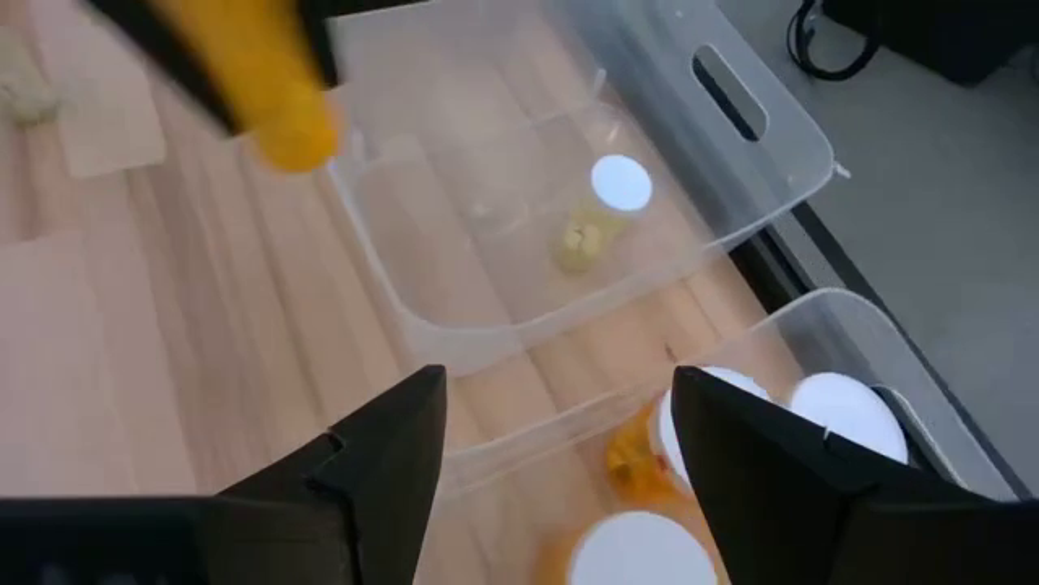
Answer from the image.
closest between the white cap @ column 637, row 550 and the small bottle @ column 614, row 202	the white cap
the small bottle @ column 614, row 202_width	1 inch
